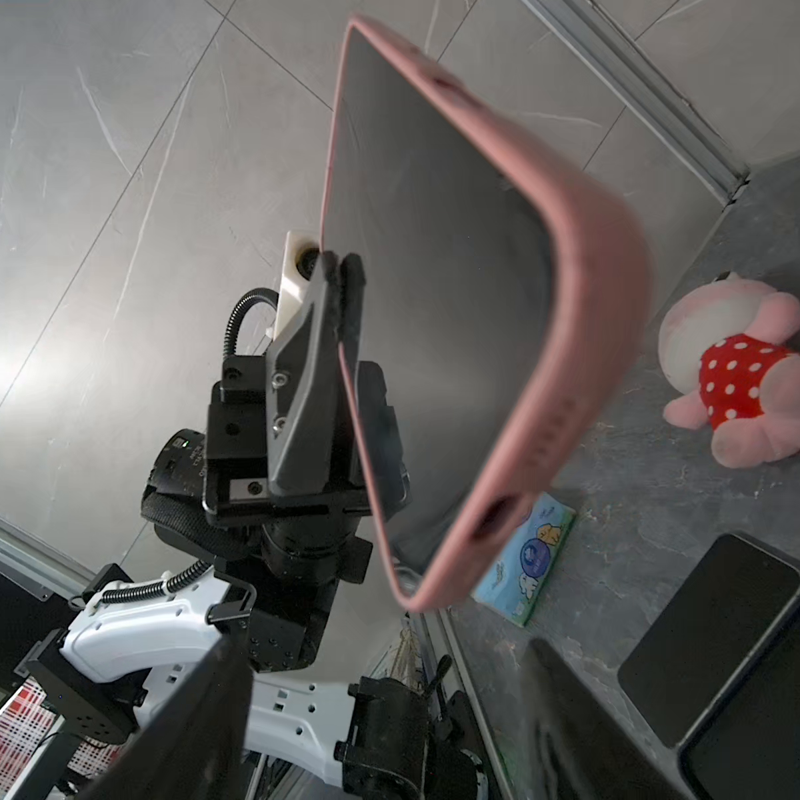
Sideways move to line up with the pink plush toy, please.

Relative to the jaws, the side-to-side position of the pink plush toy is 279 mm right.

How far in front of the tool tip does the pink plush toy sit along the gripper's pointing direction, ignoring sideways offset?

The fingertips would come level with the pink plush toy after a forward move of 259 mm.

